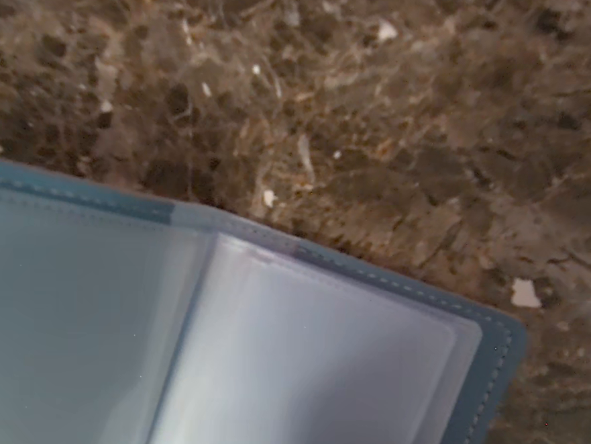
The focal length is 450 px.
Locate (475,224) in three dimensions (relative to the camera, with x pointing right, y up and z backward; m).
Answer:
(0.043, -0.002, -0.121)

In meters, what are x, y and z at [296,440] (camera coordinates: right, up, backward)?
(0.000, -0.056, -0.118)

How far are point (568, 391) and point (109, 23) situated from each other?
0.483ft

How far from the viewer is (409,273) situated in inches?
4.76

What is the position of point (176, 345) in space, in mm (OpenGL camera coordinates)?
(-32, -31, -116)

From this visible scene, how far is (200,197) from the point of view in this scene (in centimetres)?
12.2

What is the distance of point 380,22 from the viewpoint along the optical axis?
0.121 m

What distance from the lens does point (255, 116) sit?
122mm

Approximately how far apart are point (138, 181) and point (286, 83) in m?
0.046

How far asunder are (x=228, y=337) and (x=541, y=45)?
0.097 metres

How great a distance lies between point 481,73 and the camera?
12.1cm

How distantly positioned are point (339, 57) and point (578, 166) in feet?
0.198

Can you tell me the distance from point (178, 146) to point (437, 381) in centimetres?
8.8

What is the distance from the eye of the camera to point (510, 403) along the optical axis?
0.120 metres

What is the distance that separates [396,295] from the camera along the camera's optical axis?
0.119 m

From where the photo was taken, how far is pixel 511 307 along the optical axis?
0.121 metres

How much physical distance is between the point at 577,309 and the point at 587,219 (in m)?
0.020

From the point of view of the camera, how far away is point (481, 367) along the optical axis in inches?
4.67
